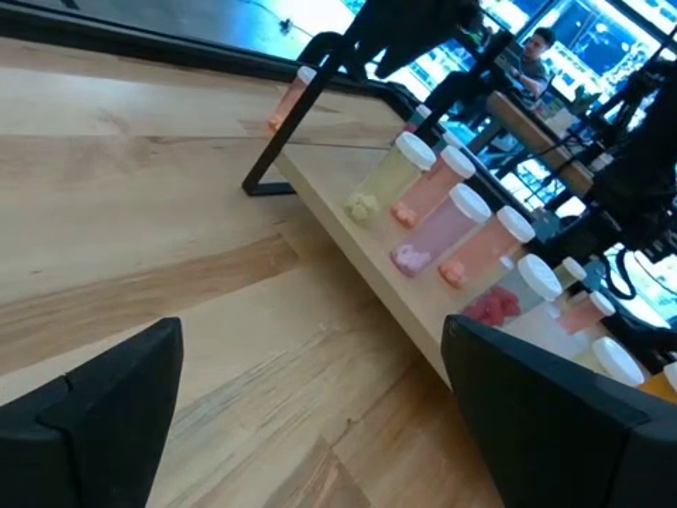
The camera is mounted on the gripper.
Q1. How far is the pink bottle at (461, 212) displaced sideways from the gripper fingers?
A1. 99mm to the right

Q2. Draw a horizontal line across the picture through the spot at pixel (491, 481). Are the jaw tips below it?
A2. no

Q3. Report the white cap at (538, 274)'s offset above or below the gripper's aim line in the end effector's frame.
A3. 37mm down

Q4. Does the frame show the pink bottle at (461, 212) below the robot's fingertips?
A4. no

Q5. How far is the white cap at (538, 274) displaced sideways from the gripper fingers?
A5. 134mm to the right

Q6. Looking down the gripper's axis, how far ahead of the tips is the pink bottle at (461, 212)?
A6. 160mm

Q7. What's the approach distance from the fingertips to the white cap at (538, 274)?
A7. 132mm

